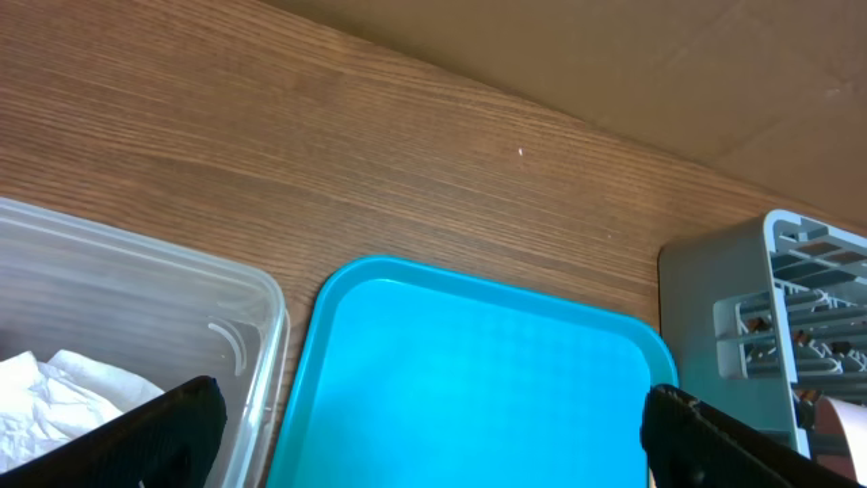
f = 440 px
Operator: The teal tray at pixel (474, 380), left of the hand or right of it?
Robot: right
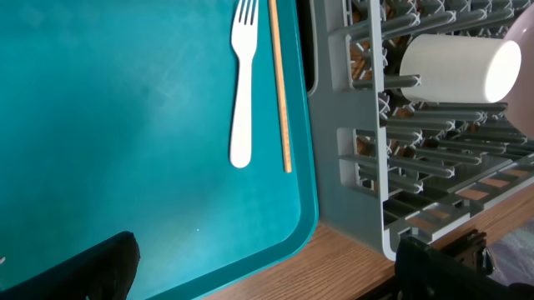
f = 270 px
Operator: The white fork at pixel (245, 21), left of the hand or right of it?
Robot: left
